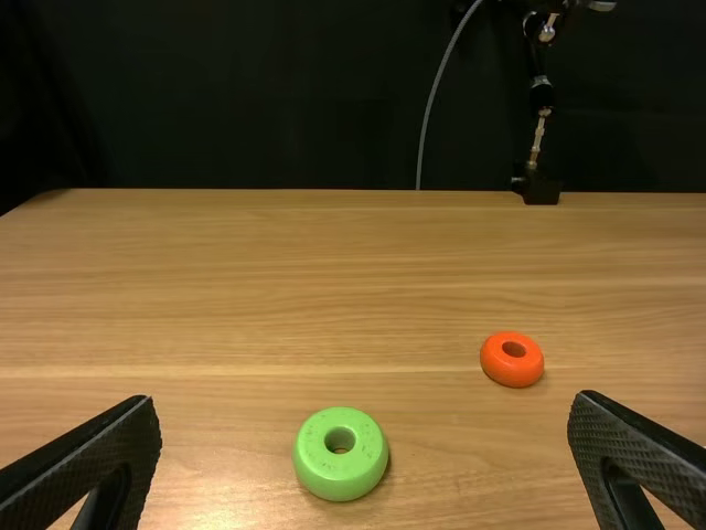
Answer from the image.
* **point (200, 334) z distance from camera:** 34cm
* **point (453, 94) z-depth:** 64cm
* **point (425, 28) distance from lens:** 60cm
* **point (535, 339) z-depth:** 34cm
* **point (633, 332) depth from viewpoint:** 35cm
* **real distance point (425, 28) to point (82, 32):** 47cm
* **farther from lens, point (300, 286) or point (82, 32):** point (82, 32)
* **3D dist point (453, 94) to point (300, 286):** 41cm
